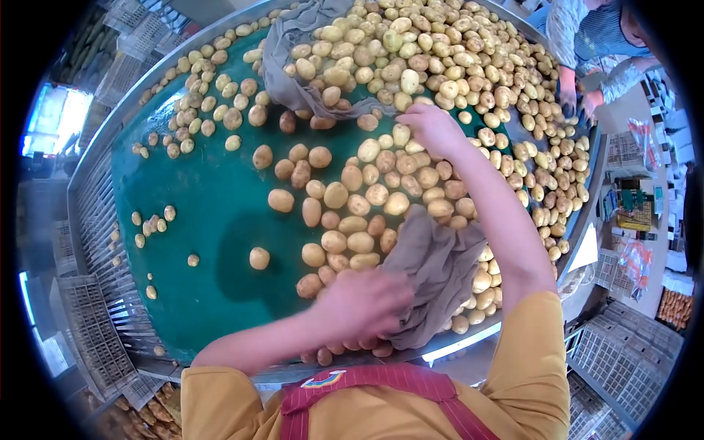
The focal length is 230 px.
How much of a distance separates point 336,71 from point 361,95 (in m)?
0.086

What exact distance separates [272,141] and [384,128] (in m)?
0.244

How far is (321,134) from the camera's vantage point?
44.7 cm

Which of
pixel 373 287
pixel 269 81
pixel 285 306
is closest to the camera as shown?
pixel 373 287

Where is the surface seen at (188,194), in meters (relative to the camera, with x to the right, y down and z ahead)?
(-0.444, -0.076, 0.457)

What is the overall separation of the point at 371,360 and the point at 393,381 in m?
0.172

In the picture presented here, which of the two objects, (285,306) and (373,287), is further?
(285,306)

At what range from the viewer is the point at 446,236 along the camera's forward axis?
1.351 feet

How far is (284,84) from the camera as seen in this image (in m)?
0.371

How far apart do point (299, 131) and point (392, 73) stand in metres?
0.232

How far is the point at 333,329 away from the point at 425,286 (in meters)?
0.193

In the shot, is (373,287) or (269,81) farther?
(269,81)

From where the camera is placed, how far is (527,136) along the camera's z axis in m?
0.446

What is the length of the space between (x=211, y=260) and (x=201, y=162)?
24.7 centimetres

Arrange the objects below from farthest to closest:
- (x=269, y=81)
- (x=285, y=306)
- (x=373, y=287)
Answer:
(x=285, y=306), (x=269, y=81), (x=373, y=287)

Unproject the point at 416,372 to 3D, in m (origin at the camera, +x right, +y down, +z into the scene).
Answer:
(0.094, 0.244, 0.304)

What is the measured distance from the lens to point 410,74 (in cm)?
37.0

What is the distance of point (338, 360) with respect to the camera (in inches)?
18.23

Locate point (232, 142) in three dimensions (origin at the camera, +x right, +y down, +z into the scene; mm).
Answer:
(-279, -181, 418)

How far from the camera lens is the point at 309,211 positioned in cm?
42.8

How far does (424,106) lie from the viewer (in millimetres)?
367

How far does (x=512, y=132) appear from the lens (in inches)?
17.50
